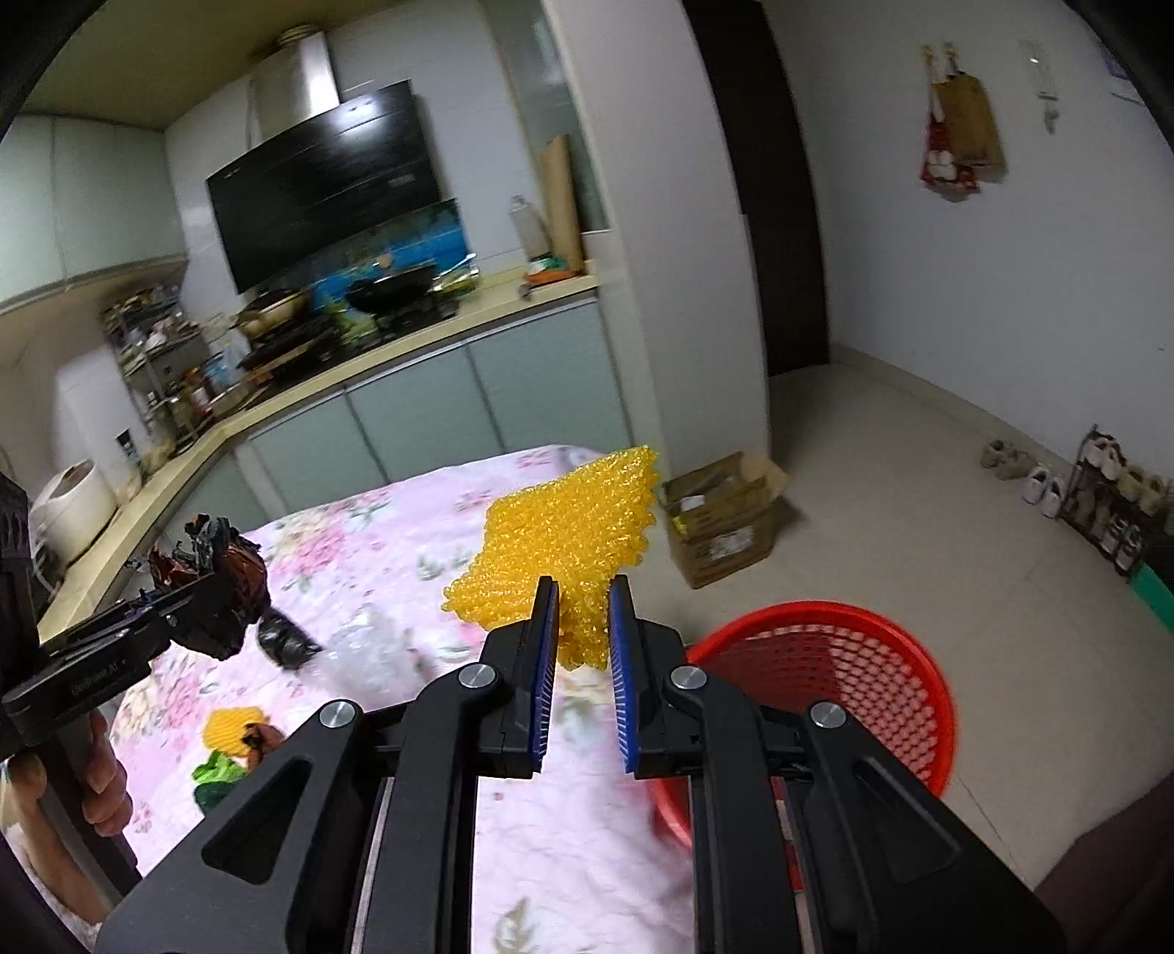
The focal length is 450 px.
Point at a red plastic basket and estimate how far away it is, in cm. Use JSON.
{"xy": [800, 654], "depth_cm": 30.9}
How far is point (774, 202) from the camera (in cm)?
167.9
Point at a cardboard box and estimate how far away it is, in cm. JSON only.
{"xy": [723, 508], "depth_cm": 108.0}
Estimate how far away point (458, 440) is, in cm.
126.4
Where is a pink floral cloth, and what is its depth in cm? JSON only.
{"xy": [572, 869], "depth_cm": 17.1}
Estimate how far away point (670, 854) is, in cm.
18.4
